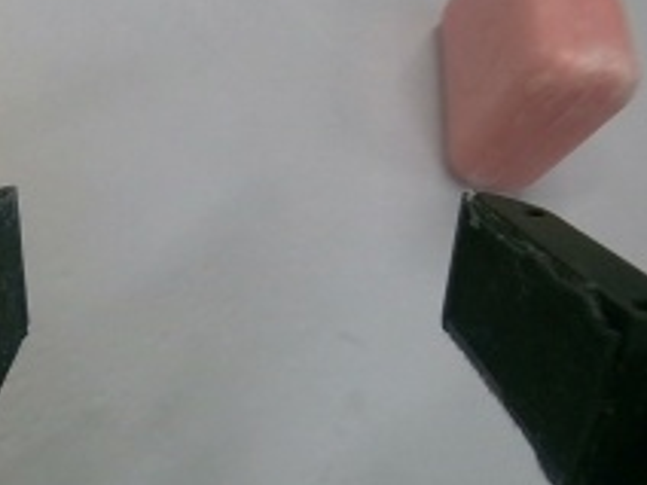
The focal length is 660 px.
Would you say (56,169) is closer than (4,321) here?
No

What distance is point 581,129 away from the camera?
192mm

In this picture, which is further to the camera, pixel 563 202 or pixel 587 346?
pixel 563 202

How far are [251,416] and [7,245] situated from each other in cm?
8.5

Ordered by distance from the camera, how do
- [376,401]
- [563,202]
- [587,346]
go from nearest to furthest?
[587,346] < [376,401] < [563,202]

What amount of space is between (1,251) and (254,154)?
0.115 metres

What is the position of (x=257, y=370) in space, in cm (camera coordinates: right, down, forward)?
(-1.7, 3.2, 16.7)

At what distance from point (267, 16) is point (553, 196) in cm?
11.2

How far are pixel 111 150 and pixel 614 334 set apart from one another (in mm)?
143

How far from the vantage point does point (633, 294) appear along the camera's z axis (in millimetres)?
83

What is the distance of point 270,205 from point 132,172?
4.1 cm

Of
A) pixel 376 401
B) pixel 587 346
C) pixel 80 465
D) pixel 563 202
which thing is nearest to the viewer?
pixel 587 346

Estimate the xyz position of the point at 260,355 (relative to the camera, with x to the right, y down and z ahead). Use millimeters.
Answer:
(-16, 29, 169)

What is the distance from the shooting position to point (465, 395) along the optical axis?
0.184 meters

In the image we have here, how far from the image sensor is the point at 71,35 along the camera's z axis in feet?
0.653

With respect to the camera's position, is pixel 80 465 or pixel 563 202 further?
pixel 563 202

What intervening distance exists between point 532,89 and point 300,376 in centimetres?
9.4

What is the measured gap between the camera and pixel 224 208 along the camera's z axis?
187 millimetres

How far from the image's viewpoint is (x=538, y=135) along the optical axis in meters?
0.195

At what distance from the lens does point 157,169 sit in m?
0.186

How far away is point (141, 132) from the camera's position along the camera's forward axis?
0.190 m

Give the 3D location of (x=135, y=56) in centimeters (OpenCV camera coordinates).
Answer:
(-5.9, -5.9, 20.3)

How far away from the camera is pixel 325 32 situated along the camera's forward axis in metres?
0.235
